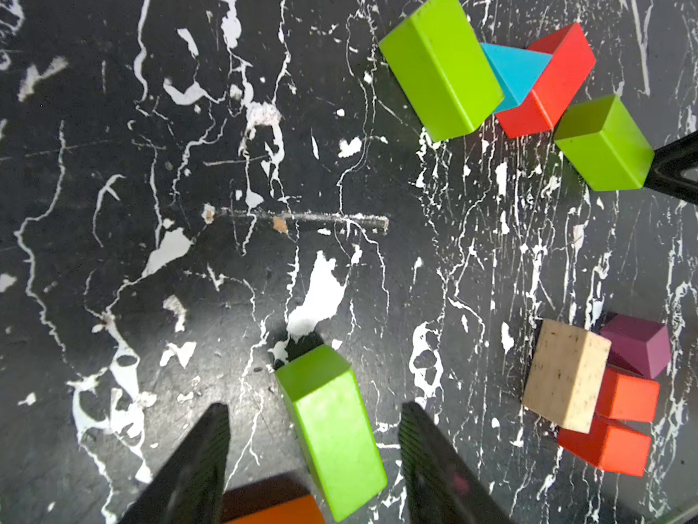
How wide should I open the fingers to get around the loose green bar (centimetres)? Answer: 3.0
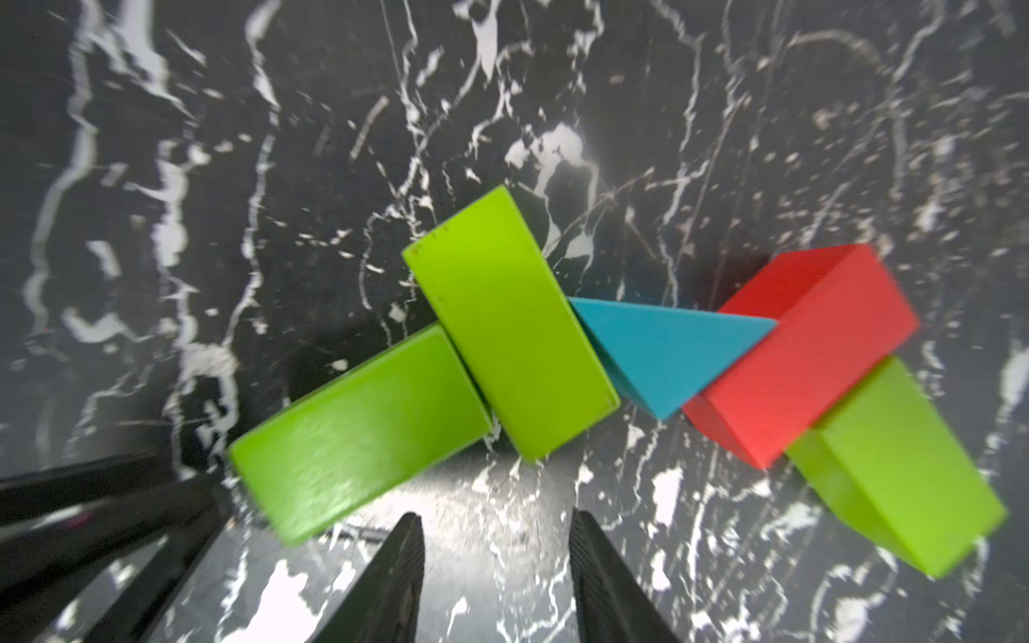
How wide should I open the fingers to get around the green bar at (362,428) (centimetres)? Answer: 3.0
